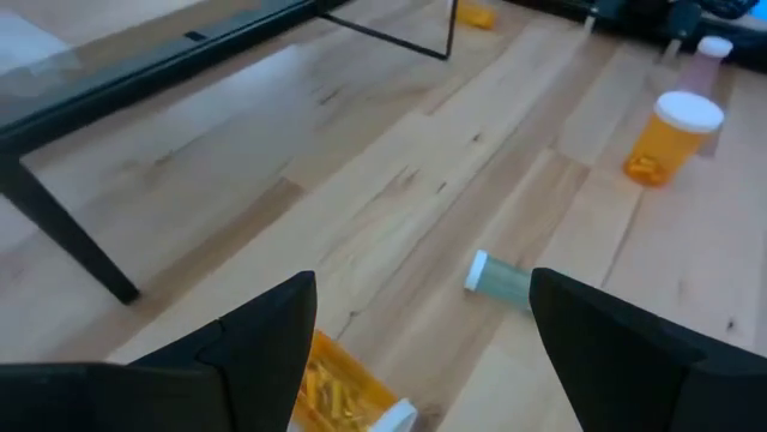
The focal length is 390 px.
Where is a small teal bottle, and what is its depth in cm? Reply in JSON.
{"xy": [496, 280], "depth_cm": 25.0}
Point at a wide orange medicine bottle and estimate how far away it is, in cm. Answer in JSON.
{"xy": [688, 115], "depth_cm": 28.9}
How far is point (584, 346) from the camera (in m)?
0.081
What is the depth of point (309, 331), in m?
0.098
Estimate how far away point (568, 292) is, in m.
0.088
